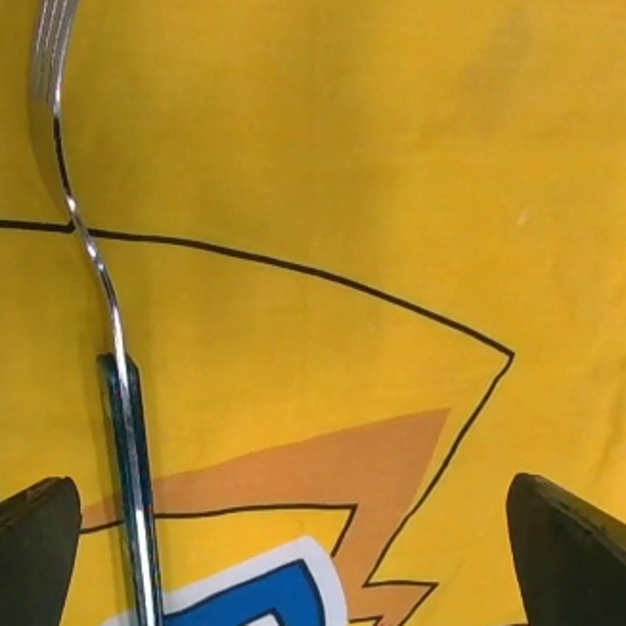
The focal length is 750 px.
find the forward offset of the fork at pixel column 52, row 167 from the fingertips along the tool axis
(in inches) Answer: ~2.5 in
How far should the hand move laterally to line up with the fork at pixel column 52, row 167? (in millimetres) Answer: Left 53 mm
